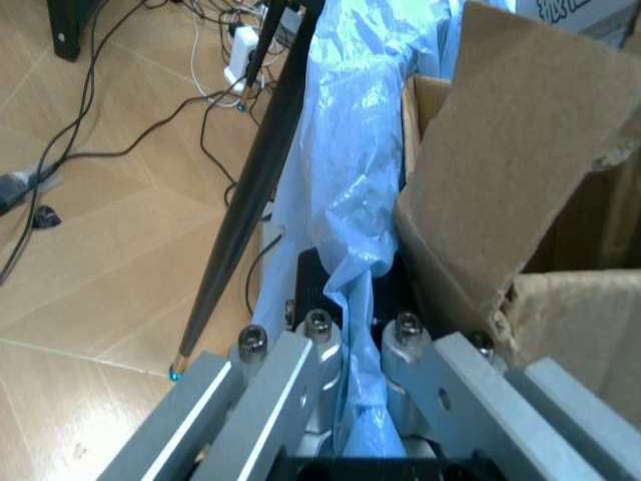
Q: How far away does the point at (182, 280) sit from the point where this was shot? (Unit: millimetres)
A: 870 mm
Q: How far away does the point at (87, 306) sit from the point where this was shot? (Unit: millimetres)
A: 748 mm
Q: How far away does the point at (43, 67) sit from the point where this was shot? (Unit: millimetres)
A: 954 mm
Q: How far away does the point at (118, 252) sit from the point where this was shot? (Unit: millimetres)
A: 828 mm
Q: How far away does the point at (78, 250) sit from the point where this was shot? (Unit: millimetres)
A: 788 mm
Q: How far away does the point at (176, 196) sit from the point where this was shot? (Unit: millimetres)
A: 965 mm
